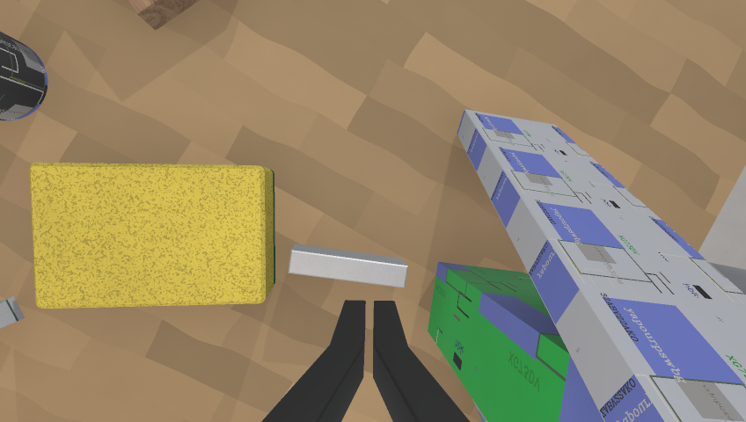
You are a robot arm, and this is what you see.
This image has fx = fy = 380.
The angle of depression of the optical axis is 83°.
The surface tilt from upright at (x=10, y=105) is 2°.
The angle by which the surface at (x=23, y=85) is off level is 88°.
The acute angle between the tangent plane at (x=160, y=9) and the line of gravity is 0°.
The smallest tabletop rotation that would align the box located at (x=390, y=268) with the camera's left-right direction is 9°.
